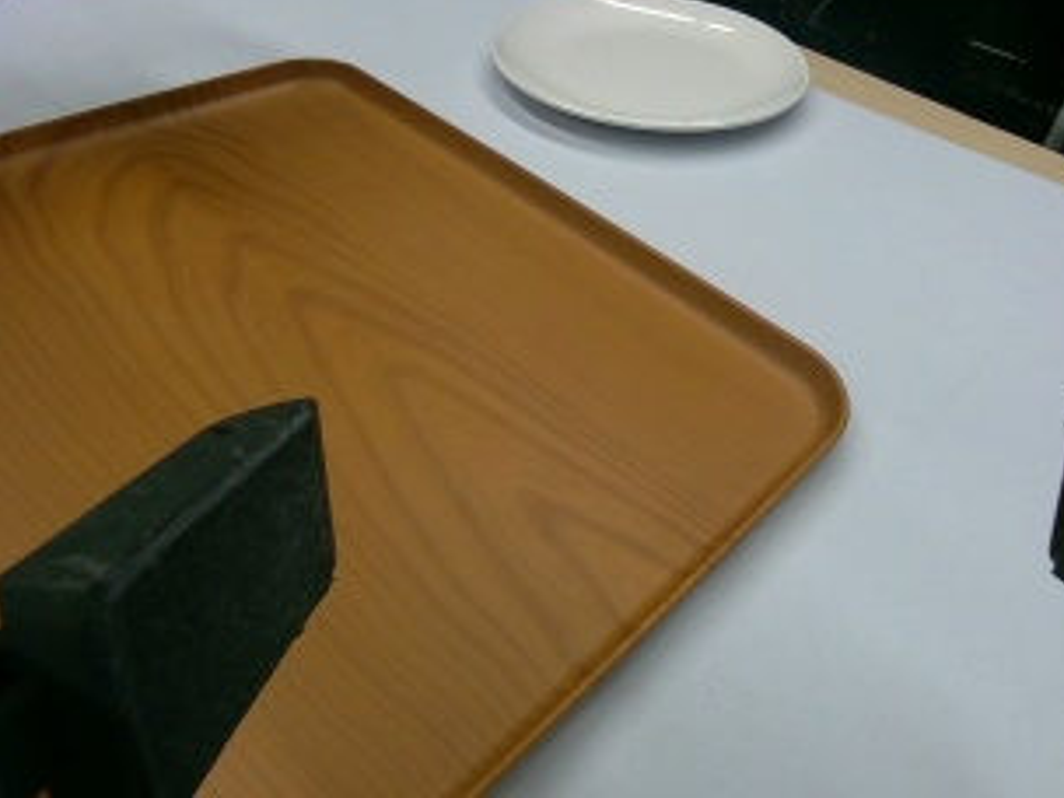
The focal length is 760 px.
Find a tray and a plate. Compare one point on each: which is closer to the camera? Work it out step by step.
Tray: at (232, 246), depth ≈ 32.9 cm
Plate: at (649, 61), depth ≈ 49.8 cm
Depths: 32.9 < 49.8
Closer: tray
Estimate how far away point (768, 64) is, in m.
0.494
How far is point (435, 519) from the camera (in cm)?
24.3
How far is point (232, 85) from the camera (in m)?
0.419
